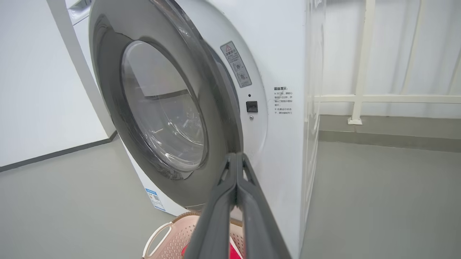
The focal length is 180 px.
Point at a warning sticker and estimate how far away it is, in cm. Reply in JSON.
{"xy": [236, 64], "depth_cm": 30.2}
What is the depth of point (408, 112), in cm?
92.7
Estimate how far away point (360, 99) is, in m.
0.906
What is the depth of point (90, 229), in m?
0.690
